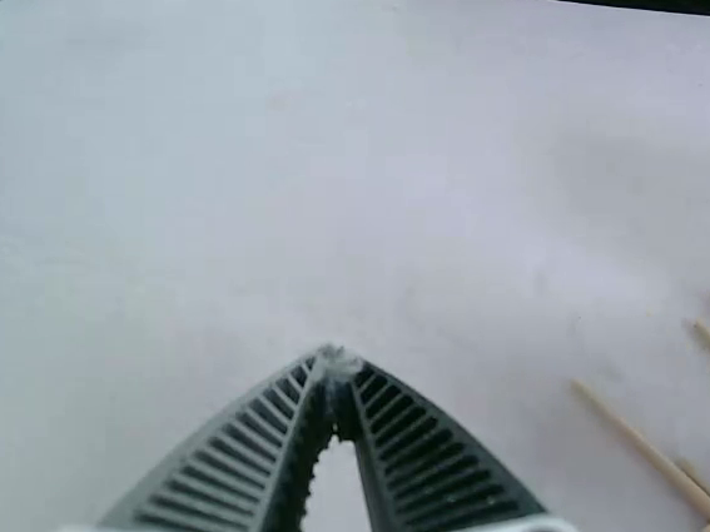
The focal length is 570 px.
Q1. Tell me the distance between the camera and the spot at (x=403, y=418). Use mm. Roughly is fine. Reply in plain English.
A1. In this image, the depth of the spot at (x=403, y=418) is roughly 111 millimeters.

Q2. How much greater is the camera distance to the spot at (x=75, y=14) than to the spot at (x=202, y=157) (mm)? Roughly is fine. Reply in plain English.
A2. The front-to-back separation from the spot at (x=202, y=157) back to the spot at (x=75, y=14) is 89 millimeters.

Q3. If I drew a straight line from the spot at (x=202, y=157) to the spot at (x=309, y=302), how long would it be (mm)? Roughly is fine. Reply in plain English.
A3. Straight-line distance, the spot at (x=202, y=157) to the spot at (x=309, y=302): 111 millimeters.

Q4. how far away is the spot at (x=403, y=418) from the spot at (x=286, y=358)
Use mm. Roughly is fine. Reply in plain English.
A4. From the spot at (x=286, y=358) to the spot at (x=403, y=418) it is 126 millimeters.

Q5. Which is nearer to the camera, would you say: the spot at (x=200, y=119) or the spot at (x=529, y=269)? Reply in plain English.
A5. Comparing the spot at (x=200, y=119) with the spot at (x=529, y=269), the nearer to the camera is the spot at (x=529, y=269).

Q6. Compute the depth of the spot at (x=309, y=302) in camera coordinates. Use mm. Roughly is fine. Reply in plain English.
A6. The spot at (x=309, y=302) lies at roughly 245 millimeters from the camera.

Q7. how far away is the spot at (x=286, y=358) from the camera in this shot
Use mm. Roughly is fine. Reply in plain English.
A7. The estimated depth of the spot at (x=286, y=358) from the camera is 231 millimeters.

